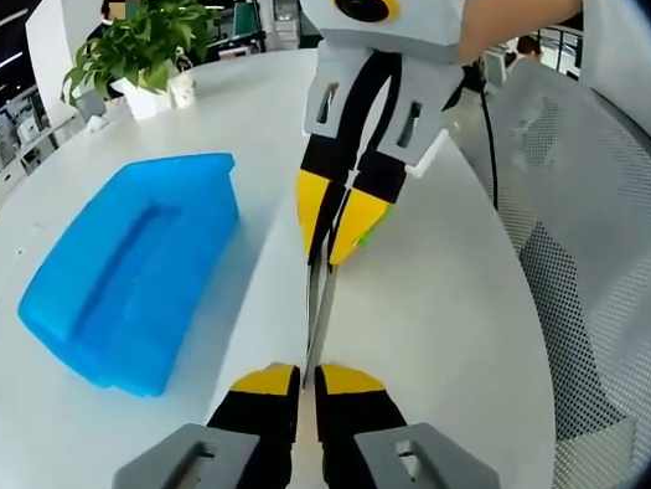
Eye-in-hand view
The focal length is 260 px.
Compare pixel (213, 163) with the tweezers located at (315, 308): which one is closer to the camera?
tweezers located at (315, 308)
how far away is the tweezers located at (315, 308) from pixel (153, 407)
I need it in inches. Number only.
4.4
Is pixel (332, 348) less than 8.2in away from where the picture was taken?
yes
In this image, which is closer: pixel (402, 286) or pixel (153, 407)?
pixel (153, 407)
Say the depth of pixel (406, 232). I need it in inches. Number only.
7.4
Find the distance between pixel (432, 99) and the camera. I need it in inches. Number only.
4.3
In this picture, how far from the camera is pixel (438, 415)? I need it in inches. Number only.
4.0
